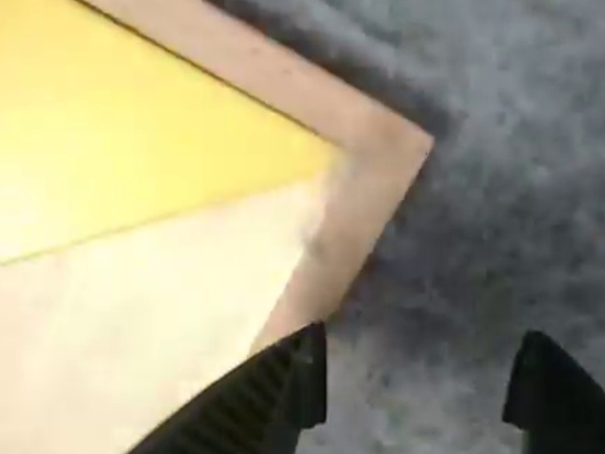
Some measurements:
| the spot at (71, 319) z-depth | 13.2 cm |
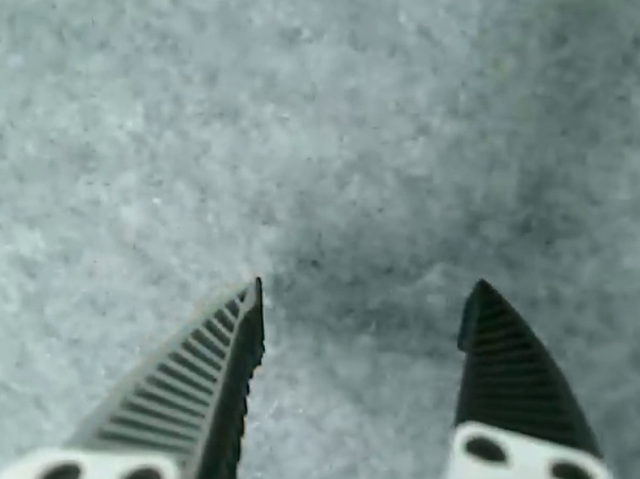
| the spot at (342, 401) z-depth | 13.8 cm |
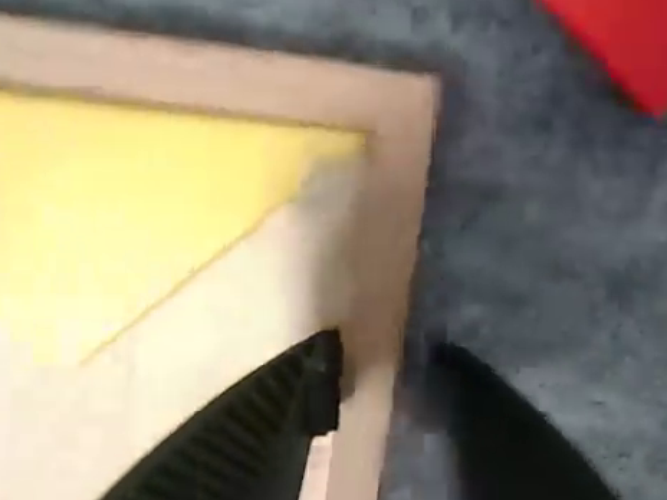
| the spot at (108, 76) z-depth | 10.1 cm |
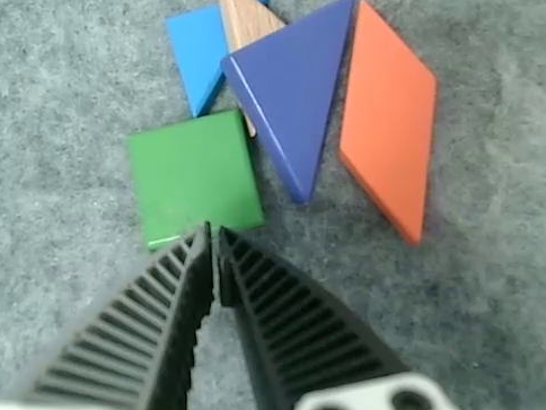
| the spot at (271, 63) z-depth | 14.1 cm |
